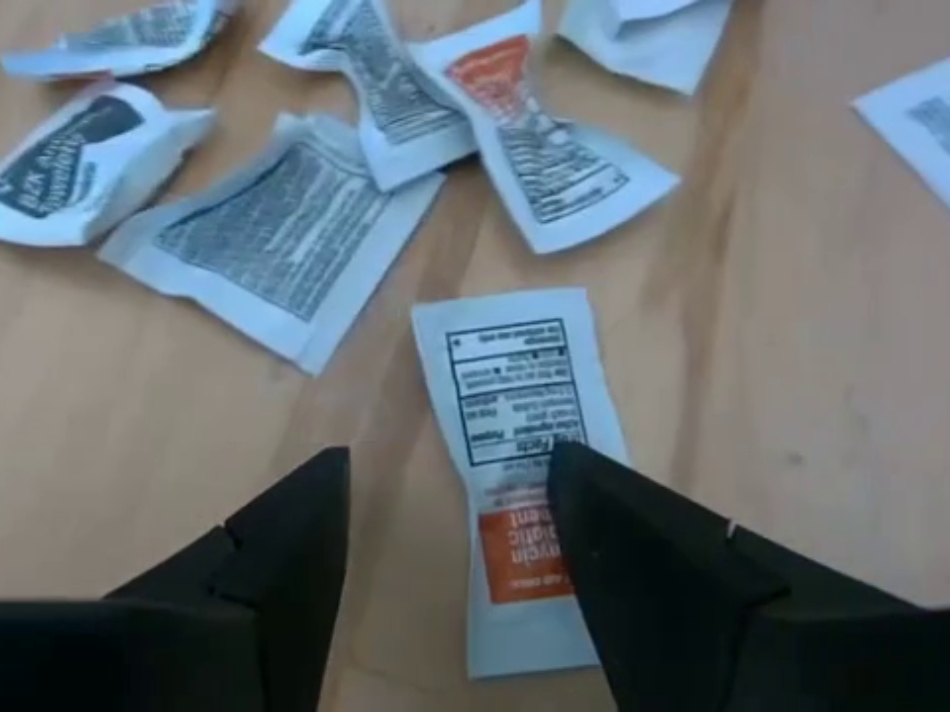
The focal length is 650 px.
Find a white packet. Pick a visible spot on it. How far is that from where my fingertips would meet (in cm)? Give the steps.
Where the fingertips would meet: pixel (452, 465), depth ≈ 10.9 cm
White packet: pixel (509, 353), depth ≈ 12.0 cm
Ahead = object depth − fingertip depth = 12.0 − 10.9 = 1.1 cm
Right of the fingertips ≈ 1.2 cm
Down from the fingertips ≈ -1.9 cm
Straight-line distance = √(ahead² + right² + down²) = √(1.1² + 1.2² + (-1.9)²) = 2.5 cm
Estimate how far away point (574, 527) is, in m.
0.094
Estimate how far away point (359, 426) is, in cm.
12.0
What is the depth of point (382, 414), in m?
0.120
